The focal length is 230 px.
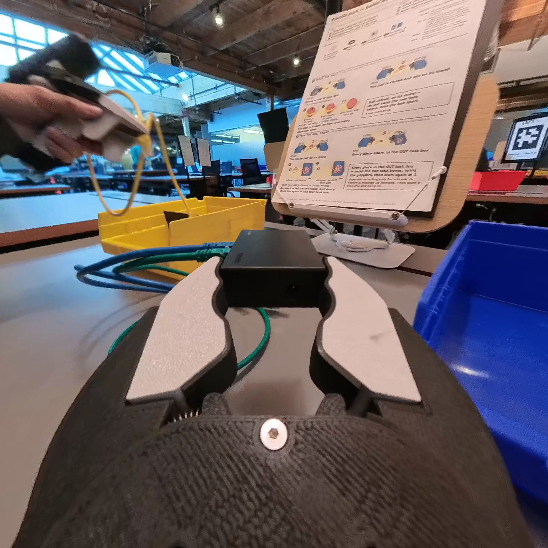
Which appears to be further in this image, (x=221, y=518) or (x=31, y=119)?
(x=31, y=119)

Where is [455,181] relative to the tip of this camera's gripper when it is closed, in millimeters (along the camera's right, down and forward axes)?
(259, -125, 183)

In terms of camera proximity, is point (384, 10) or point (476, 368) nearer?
point (476, 368)

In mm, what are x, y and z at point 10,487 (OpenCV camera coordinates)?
(-162, 131, 141)

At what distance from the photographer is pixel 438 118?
347 mm

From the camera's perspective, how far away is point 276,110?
1783 millimetres

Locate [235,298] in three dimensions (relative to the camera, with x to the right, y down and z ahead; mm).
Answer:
(-20, 13, 121)

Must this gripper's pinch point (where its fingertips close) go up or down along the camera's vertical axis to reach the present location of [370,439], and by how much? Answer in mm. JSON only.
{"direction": "down", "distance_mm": 43}

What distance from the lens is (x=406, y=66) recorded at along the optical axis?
386 millimetres

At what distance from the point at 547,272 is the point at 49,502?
0.443 metres

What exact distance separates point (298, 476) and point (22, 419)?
255 millimetres

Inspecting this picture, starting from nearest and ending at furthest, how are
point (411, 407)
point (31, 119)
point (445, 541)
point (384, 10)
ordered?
point (445, 541), point (411, 407), point (31, 119), point (384, 10)

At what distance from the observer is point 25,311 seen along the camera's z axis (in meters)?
0.320

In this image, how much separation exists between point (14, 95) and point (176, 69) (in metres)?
5.845

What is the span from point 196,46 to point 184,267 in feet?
22.721

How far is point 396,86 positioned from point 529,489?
1.682 feet

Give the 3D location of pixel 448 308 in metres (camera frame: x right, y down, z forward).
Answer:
(0.231, 0.045, 0.304)

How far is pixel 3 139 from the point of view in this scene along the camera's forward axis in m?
0.277

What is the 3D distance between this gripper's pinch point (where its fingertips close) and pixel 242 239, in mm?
26

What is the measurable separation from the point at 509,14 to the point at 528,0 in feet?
0.973

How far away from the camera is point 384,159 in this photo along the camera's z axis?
0.381 meters

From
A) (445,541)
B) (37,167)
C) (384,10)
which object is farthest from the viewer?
(384,10)

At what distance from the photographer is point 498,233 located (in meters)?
0.298

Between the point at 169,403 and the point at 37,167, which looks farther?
the point at 37,167

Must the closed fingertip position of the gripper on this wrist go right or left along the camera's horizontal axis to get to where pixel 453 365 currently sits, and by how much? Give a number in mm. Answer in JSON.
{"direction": "right", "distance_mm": 170}

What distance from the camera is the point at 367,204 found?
0.383 metres

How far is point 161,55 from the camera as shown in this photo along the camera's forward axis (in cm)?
413.8
